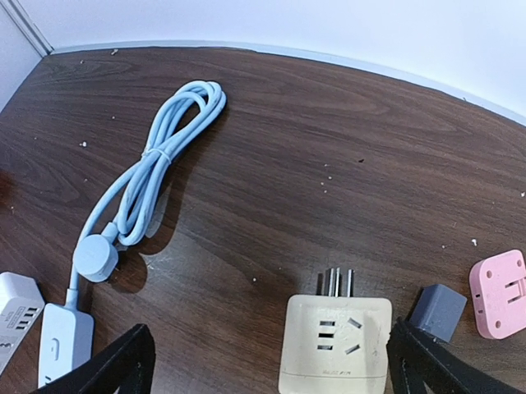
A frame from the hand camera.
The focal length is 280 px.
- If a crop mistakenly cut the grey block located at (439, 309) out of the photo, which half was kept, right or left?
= left
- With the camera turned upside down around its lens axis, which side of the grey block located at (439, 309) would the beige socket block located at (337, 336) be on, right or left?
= right
